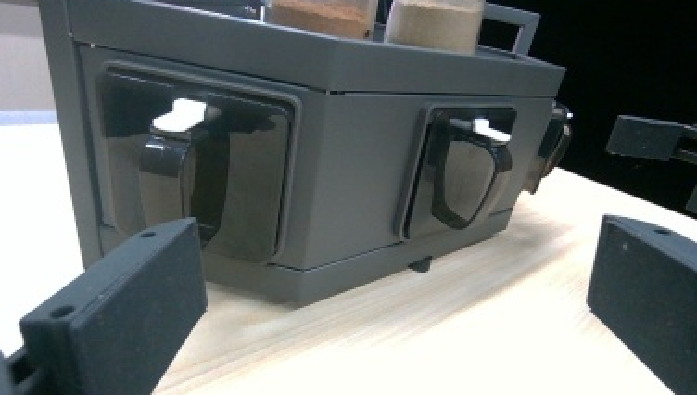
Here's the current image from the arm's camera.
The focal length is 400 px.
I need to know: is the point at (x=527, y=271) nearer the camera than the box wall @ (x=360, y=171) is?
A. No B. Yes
A
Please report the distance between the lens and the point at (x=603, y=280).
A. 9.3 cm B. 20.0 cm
A
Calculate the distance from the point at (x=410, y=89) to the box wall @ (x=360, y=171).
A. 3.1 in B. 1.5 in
B
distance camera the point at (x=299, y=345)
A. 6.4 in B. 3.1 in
A
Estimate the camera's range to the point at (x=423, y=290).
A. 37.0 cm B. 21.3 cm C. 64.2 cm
B
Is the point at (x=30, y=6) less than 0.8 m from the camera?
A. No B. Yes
A
